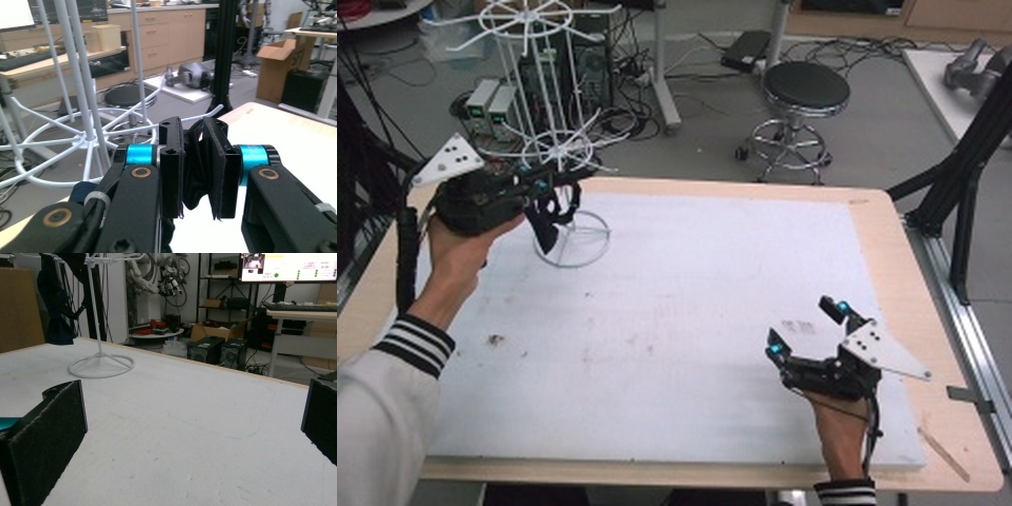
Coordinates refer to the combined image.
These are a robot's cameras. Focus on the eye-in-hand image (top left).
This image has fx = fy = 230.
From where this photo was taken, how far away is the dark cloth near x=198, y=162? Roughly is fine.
Somewhere near 10 centimetres.
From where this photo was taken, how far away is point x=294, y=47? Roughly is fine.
Somewhere near 201 centimetres.
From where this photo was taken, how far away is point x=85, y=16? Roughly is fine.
Somewhere near 164 centimetres.
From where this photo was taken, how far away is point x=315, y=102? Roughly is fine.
Somewhere near 192 centimetres.
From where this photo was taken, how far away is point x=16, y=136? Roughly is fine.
Somewhere near 168 centimetres.
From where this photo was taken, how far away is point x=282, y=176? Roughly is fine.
Somewhere near 7 centimetres.
